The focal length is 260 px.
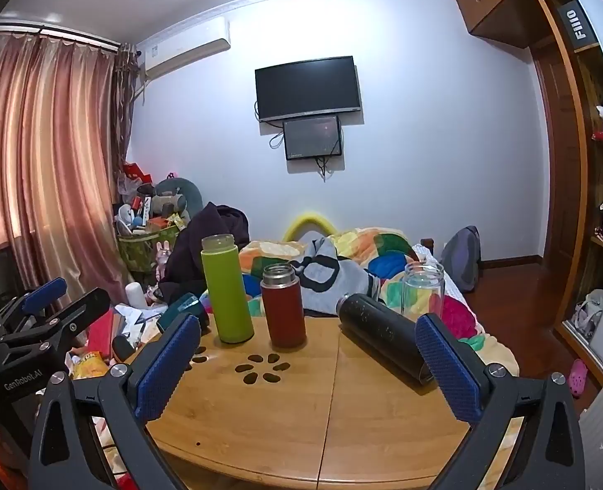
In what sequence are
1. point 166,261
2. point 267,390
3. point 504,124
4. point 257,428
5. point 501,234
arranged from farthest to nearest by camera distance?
point 501,234
point 504,124
point 166,261
point 267,390
point 257,428

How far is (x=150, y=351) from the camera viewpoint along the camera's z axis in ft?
0.259

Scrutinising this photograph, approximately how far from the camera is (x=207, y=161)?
6.323 ft

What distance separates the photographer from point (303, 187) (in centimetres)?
188.0

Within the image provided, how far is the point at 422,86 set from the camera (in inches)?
58.53

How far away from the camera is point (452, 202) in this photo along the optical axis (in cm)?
171.0

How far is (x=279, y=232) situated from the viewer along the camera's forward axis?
2.017m

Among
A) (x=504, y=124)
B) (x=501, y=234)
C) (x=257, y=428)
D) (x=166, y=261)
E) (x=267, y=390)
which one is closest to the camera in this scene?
(x=257, y=428)

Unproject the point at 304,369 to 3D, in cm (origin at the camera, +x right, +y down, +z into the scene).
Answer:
(0.4, 17.7, 33.4)

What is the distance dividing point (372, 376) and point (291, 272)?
0.191m

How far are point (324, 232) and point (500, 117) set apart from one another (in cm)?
179.7

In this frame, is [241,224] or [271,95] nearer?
[241,224]

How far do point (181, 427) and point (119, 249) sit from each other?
81.31 inches

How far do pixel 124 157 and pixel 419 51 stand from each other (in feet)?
8.801

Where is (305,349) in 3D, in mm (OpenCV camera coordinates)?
(6, 165, 383)

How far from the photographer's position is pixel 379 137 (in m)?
1.674

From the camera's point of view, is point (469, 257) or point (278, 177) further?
point (278, 177)

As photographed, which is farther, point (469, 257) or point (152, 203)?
point (152, 203)

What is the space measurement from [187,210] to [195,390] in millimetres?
1853

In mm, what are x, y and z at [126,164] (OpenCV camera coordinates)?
(-1576, -717, 1840)

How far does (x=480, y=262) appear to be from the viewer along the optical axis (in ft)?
5.207

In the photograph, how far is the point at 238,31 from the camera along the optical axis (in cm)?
154.3

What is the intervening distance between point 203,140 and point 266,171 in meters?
0.616
